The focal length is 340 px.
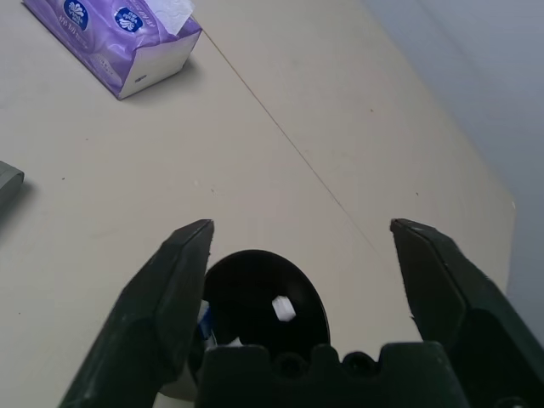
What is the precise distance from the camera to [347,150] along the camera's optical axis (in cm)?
52.2

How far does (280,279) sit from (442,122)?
2.837 feet

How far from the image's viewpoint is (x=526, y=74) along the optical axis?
0.979 m

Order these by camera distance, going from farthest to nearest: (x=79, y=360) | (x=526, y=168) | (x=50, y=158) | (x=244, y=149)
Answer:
(x=526, y=168) > (x=244, y=149) > (x=50, y=158) > (x=79, y=360)

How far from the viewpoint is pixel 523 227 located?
1.160 meters

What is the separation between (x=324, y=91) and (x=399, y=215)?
0.785 ft

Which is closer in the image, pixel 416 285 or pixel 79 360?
pixel 416 285

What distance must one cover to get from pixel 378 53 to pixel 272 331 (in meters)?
0.808

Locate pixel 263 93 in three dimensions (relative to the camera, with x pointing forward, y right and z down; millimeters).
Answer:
(455, -6, -151)

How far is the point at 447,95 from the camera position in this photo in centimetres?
114.3

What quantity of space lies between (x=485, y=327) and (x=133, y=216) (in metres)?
0.255

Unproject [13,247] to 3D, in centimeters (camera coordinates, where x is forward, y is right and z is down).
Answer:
(21.5, -16.6, 2.8)

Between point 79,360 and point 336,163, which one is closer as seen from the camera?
point 79,360

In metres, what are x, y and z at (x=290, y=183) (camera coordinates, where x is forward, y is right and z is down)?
(0.407, 0.027, -0.025)

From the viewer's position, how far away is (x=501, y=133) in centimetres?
108.2

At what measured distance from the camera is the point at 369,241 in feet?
1.496

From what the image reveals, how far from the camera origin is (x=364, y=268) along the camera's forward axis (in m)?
0.425

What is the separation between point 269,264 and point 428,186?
56.0cm

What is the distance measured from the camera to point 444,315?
0.086 m

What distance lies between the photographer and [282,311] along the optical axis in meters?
0.201

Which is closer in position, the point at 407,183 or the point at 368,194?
the point at 368,194

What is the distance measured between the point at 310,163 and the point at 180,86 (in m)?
0.190

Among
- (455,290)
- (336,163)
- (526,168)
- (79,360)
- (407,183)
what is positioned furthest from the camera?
(526,168)
